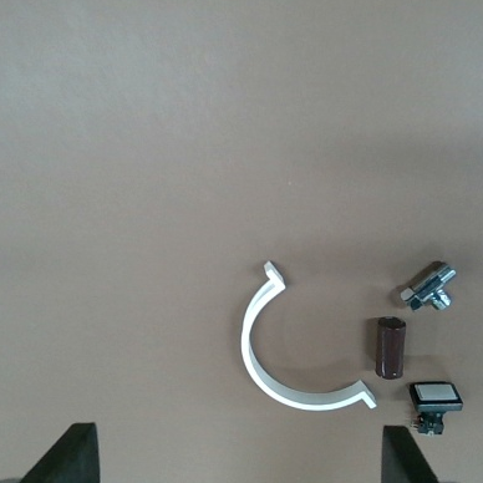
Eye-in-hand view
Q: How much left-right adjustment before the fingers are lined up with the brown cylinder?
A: right 13.6 centimeters
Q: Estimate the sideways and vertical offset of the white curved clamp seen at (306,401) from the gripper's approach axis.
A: right 5.0 centimeters; down 11.5 centimeters
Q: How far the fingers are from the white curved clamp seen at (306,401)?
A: 38.4 centimeters
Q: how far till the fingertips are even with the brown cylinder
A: 33.4 centimeters
